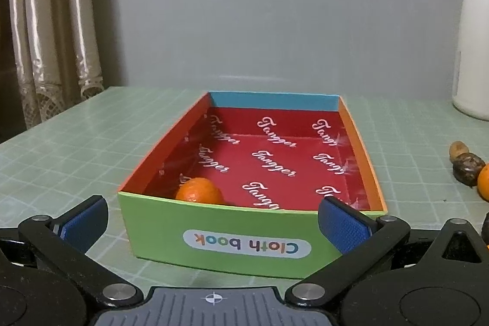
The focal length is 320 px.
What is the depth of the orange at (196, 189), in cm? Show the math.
Real size ≈ 3.2 cm
Opposite edges: (179, 189), (220, 191)
Size in the image = √((220 - 179)² + (191 - 189)²) = 41 px
Depth = focal length · real size / size in the image = 320 · 3.2 / 41 = 25.0 cm
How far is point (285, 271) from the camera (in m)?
0.185
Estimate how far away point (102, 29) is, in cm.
75.4
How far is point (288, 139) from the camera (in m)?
0.394
